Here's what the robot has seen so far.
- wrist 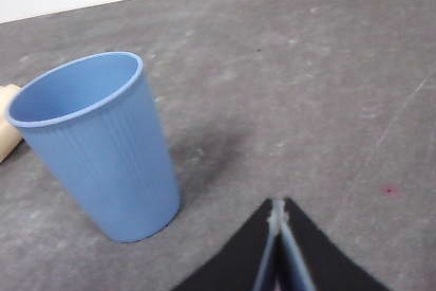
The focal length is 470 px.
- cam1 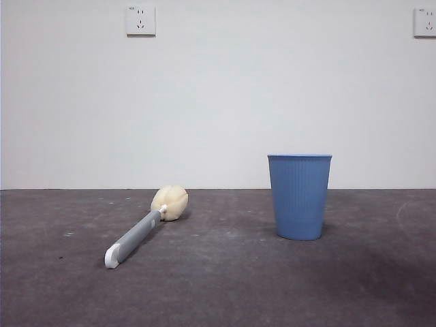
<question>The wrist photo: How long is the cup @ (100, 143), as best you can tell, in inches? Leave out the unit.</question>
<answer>4.8</answer>
